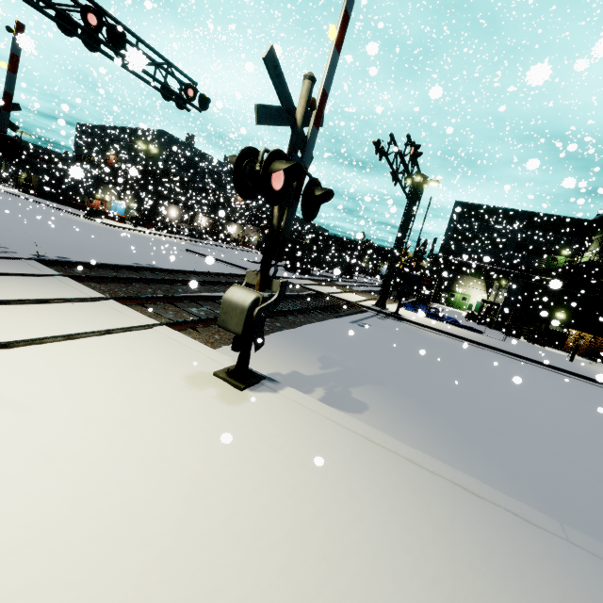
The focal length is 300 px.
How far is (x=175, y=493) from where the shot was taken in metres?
2.90

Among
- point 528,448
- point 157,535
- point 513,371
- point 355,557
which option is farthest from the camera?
point 513,371

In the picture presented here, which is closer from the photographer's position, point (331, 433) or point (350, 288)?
point (331, 433)

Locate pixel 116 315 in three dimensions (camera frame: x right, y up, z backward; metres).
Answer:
(-4.35, -0.32, -7.09)

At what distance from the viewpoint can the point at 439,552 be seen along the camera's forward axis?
9.82 feet

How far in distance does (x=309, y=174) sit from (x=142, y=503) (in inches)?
198

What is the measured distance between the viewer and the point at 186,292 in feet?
39.8

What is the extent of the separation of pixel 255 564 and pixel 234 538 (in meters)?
0.28

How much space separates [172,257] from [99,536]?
28.0ft

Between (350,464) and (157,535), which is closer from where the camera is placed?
(157,535)

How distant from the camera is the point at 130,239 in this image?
2589 centimetres

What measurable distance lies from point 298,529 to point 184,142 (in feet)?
193

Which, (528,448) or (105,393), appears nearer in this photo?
(105,393)

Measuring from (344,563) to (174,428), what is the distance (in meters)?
2.38

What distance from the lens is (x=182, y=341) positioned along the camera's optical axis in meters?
6.46

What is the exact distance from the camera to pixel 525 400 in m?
9.57

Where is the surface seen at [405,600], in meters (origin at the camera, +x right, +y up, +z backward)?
(0.85, -2.46, -2.47)

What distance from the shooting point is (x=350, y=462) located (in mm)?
4008

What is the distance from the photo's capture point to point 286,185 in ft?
15.1

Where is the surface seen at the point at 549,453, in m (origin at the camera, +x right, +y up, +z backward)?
(5.25, -3.22, -6.37)

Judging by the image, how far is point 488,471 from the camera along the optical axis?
5.11 metres

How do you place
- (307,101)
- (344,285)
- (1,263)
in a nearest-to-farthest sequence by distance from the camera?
(307,101) < (1,263) < (344,285)

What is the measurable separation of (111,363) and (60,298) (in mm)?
3358
